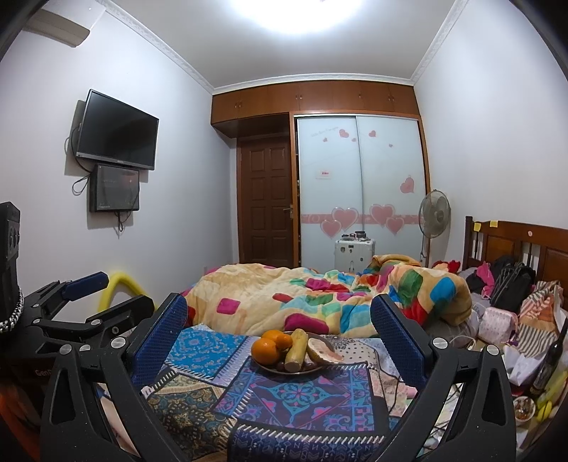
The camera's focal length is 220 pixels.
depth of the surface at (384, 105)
Somewhere near 1.982 meters.

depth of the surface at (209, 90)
Somewhere near 2.259 meters.

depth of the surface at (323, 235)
Somewhere near 2.330 meters.

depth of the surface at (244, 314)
Somewhere near 0.805 meters.

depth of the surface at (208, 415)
Somewhere near 0.268 meters.

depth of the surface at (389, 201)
Somewhere near 2.115 meters.

